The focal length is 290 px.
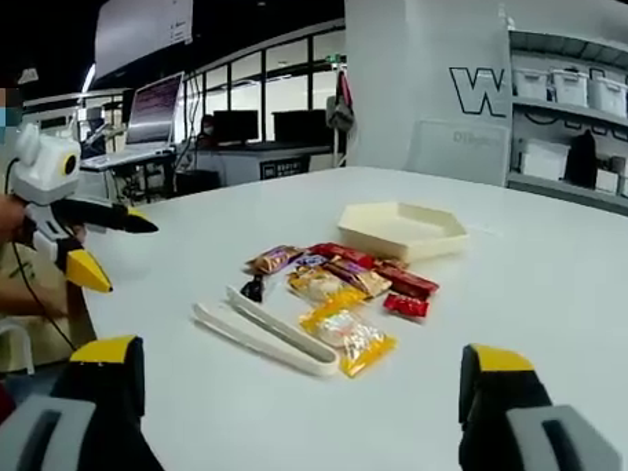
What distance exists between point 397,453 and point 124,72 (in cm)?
112.0

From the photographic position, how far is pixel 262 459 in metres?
0.130

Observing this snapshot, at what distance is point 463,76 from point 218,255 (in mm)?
2708

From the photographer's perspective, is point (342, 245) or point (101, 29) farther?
point (101, 29)

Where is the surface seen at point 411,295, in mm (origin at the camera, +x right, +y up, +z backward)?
(105, -65, -297)

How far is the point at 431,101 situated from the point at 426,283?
2637 millimetres

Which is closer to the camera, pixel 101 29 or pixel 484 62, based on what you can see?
pixel 101 29

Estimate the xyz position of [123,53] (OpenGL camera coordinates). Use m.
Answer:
(-0.633, 0.600, -0.666)

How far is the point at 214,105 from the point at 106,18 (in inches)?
185.77

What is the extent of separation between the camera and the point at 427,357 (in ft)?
0.697

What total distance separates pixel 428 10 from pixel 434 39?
0.333 m

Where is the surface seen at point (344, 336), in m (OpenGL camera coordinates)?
(0.026, -0.082, -0.225)

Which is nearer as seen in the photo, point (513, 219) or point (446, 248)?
point (446, 248)

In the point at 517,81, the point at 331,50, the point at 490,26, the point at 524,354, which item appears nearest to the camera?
the point at 524,354

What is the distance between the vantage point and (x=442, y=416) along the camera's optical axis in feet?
0.505

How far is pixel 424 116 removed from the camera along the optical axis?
7.817 ft

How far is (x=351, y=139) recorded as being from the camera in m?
2.770

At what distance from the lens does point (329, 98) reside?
8.706ft

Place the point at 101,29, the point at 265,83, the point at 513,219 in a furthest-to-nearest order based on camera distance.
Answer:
the point at 265,83
the point at 101,29
the point at 513,219

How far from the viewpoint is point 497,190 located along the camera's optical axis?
0.893 metres

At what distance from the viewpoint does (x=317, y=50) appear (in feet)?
10.884

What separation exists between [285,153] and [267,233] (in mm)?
2093

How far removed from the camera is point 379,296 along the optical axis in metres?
0.304
